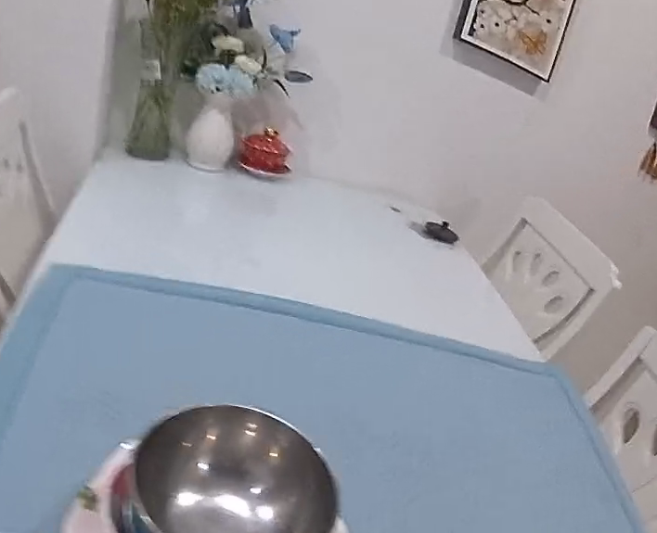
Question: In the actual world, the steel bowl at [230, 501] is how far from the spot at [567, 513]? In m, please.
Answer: roughly 0.421 m

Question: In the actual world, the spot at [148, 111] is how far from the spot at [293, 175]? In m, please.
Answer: roughly 0.339 m

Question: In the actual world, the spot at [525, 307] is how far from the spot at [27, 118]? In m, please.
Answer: roughly 0.930 m

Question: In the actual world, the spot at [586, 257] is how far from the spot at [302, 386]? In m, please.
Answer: roughly 0.657 m

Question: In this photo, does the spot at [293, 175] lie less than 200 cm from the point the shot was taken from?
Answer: yes

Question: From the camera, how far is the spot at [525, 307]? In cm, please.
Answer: roughly 103.8 cm

